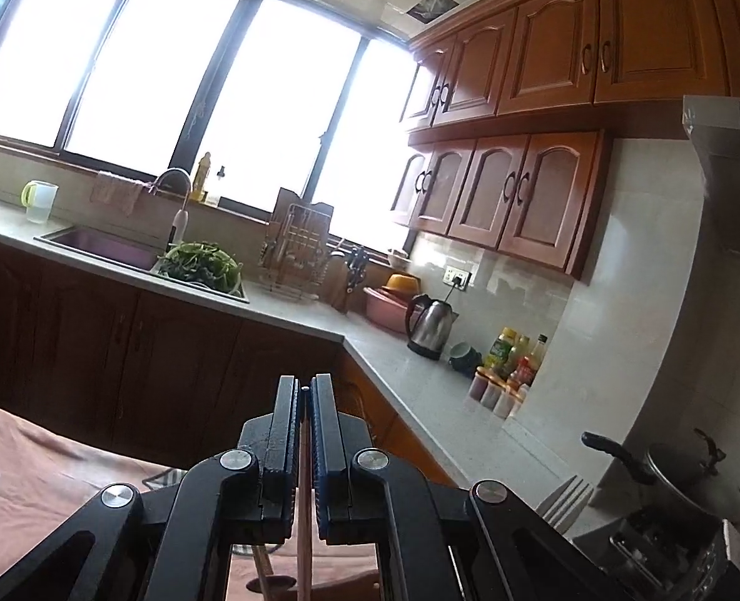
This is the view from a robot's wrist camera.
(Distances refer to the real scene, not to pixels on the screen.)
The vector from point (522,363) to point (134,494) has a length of four feet.
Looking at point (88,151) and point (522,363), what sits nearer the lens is point (522,363).
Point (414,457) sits three feet from the camera.
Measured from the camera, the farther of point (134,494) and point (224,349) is point (224,349).
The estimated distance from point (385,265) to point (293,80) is four feet.
